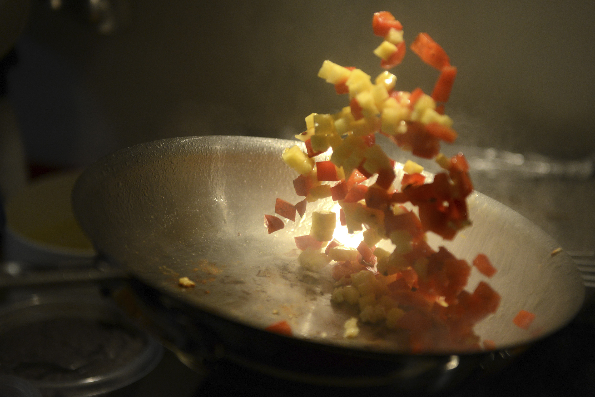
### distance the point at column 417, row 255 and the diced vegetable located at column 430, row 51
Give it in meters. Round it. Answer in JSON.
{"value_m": 0.11}

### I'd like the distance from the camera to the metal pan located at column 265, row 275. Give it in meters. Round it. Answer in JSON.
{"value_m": 0.38}

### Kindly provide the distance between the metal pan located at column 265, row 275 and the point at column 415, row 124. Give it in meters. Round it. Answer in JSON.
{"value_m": 0.12}

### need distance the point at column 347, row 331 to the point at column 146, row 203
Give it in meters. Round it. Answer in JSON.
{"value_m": 0.13}

